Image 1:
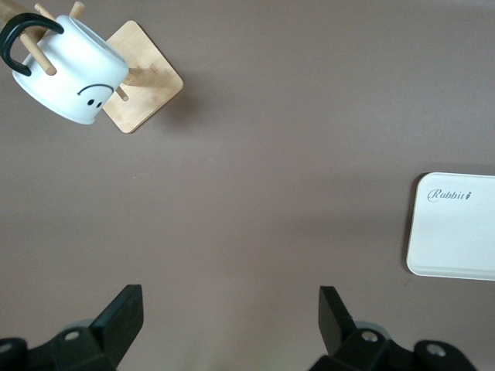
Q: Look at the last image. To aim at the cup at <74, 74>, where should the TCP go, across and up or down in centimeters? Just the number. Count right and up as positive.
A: -18.1, +17.3
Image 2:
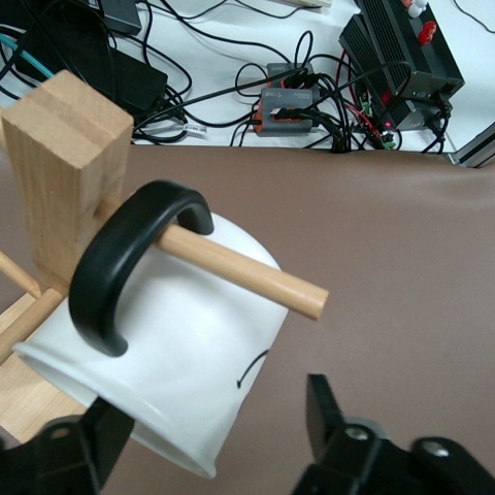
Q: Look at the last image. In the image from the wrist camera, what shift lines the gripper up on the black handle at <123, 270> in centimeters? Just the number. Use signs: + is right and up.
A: -2.5, +6.1
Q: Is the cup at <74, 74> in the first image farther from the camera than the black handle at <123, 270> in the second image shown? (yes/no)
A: yes
